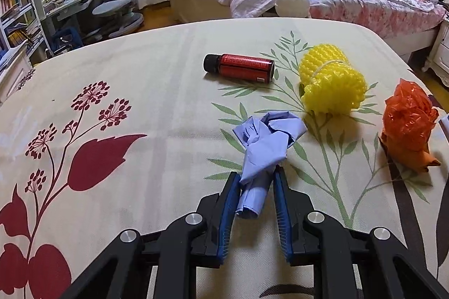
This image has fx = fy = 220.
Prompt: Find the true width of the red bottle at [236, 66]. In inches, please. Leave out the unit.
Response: 0.9

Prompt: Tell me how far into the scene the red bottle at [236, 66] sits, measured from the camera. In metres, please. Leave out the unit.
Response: 0.205

